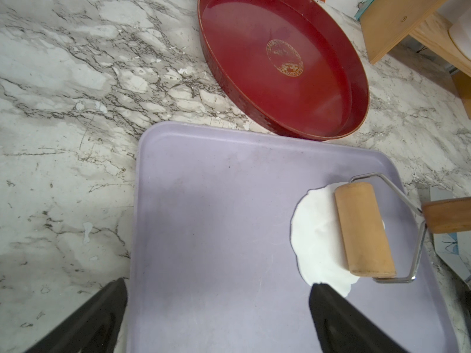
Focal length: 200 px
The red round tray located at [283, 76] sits 309 millimetres from the gripper's fingertips.
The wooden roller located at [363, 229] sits 198 millimetres from the gripper's fingertips.
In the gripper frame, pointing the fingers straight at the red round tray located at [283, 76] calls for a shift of 103 millimetres to the right and 84 millimetres up.
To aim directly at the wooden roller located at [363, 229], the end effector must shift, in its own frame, down.
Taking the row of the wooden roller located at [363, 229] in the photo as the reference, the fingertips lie below it.
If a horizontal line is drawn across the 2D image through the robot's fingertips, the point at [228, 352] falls below it.
